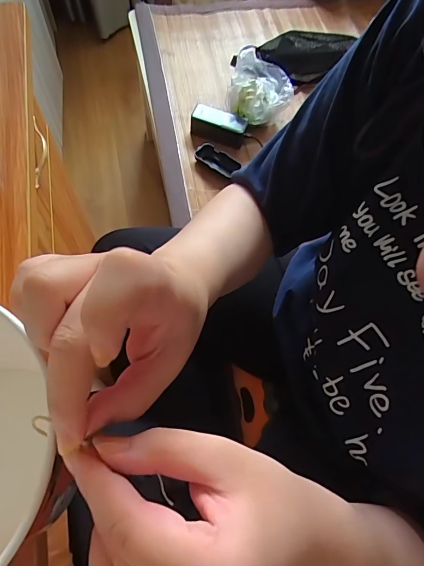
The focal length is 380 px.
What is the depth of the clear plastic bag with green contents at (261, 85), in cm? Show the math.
Endpoints: (236, 56), (290, 101)
True size: about 16.7 cm
Size in the image = sqrt((290 - 236)^2 + (101 - 56)^2) = 70 px
Depth = focal length * true size / size in the image = 380 * 16.7 / 70 = 90.7 cm
